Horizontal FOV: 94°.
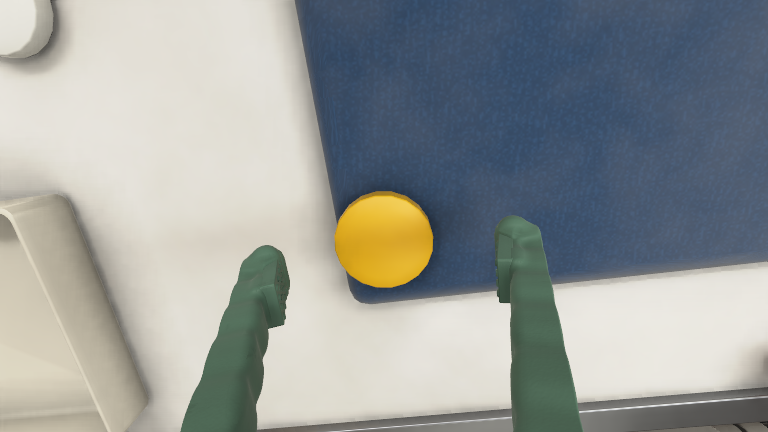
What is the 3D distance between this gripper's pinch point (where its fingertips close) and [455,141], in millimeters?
74

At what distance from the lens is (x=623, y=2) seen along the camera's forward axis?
177mm

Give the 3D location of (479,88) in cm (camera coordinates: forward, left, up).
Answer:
(19.1, -5.0, 6.7)

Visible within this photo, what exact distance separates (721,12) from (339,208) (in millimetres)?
217

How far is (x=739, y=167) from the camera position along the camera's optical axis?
0.649ft

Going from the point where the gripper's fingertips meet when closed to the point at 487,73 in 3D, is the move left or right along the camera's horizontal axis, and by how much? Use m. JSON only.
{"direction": "right", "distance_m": 0.051}

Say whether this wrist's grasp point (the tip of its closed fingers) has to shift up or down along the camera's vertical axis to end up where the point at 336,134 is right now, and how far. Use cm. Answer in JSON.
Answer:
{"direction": "up", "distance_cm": 6.3}

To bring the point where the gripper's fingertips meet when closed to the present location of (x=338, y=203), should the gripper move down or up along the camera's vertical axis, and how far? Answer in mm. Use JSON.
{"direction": "up", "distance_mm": 25}

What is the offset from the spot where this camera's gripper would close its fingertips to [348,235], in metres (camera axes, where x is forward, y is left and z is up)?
(0.027, 0.022, 0.007)

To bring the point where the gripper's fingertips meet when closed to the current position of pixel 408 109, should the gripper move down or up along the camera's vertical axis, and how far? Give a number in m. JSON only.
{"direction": "up", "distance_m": 0.075}

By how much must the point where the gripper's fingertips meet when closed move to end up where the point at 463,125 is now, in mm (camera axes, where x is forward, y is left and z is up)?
(24, -41, 67)

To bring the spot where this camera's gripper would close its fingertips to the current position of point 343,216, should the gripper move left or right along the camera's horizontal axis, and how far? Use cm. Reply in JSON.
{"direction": "left", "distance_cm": 2.5}

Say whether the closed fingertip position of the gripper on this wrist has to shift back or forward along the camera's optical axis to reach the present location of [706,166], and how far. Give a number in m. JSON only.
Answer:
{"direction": "forward", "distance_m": 0.026}

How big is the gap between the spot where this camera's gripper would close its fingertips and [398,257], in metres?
0.03

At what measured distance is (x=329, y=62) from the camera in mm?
190

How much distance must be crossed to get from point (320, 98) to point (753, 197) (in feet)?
0.81

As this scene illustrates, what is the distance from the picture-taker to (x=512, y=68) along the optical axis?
0.615 ft

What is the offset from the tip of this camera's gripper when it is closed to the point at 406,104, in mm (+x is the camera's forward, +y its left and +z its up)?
(22, -10, 78)

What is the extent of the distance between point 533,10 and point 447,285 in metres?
0.16

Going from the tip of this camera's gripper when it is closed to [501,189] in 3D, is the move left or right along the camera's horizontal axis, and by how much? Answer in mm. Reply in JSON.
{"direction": "right", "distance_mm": 64}
